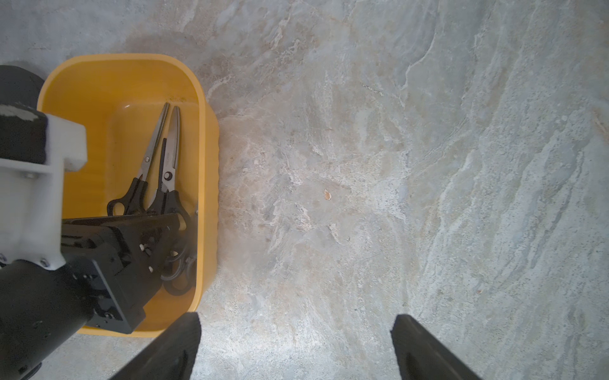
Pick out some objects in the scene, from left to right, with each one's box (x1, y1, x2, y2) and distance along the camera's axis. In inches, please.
1. yellow plastic bin: [37, 54, 219, 337]; 10.1 in
2. black-handled scissors: [107, 103, 169, 216]; 10.3 in
3. black-handled scissors: [146, 106, 196, 282]; 9.9 in

